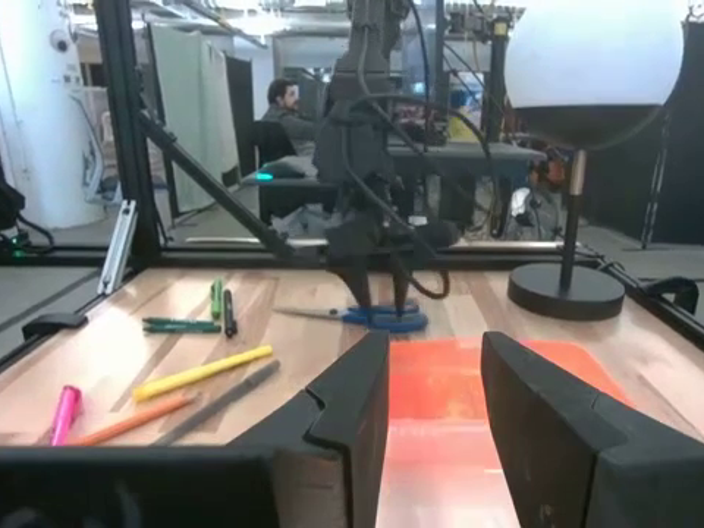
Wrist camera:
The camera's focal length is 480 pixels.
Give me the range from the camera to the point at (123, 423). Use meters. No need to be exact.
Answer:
0.40 meters.
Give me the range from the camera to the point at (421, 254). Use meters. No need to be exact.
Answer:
0.51 meters.
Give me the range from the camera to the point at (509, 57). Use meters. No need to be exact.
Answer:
0.58 meters.
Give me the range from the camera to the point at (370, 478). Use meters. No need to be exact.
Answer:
0.08 meters.
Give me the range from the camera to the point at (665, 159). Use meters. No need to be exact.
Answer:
3.37 meters.
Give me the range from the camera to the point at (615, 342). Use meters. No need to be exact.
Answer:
0.52 meters.
